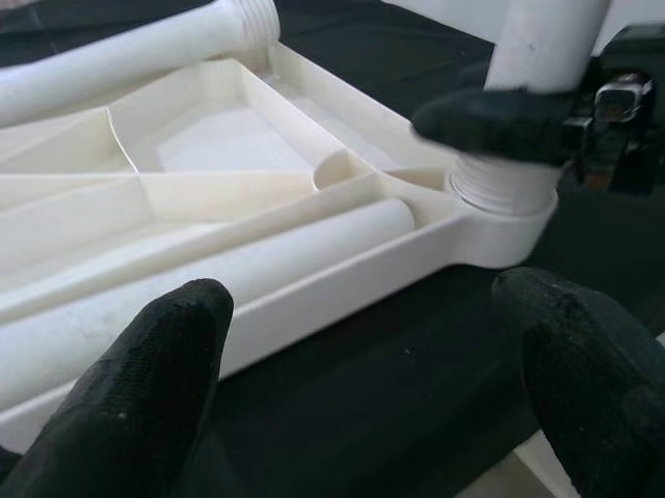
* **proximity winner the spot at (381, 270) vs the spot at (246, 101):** The spot at (381, 270).
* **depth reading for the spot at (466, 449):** 7.1 inches.
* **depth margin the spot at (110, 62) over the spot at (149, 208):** 2.6 inches.
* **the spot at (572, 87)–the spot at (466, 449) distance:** 6.2 inches.
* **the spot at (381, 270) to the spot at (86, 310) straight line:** 5.1 inches.
